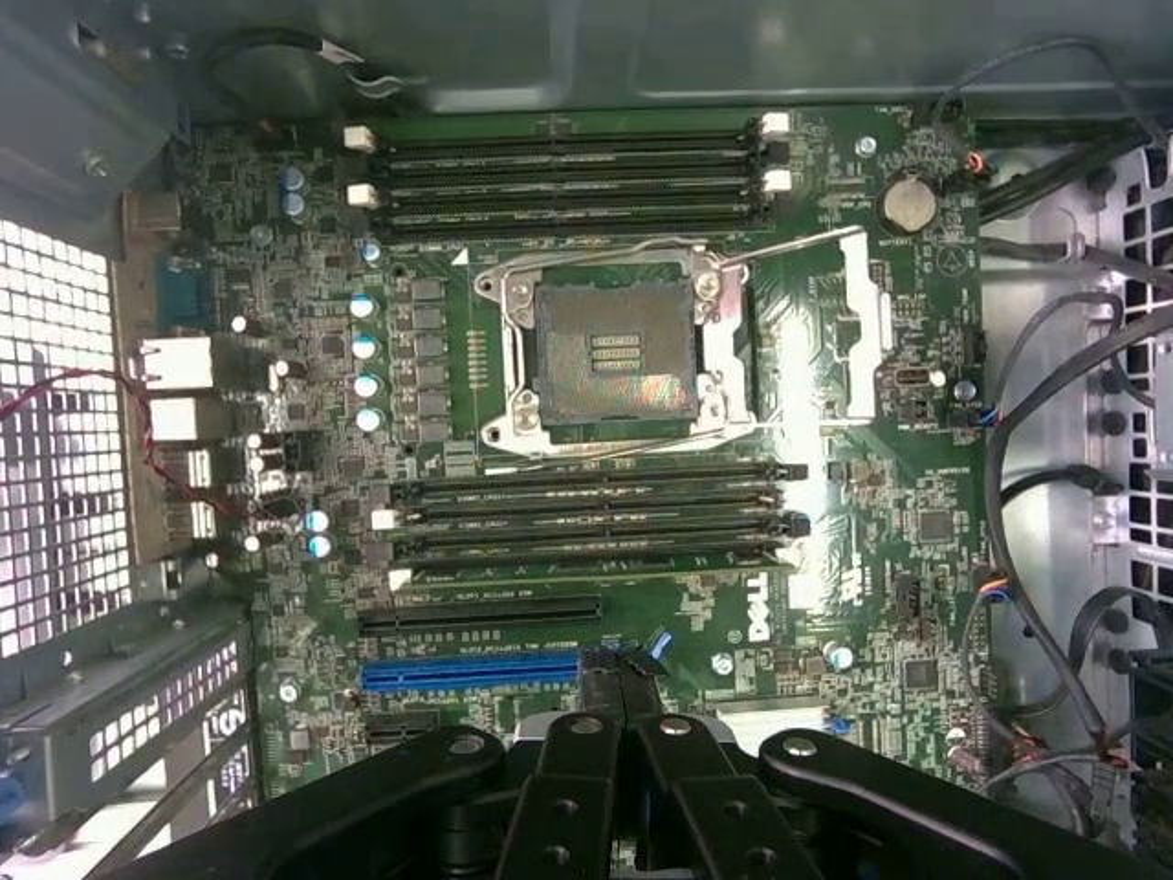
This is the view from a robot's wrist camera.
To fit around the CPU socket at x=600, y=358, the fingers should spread 9 centimeters.
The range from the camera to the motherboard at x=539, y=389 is 27 centimeters.
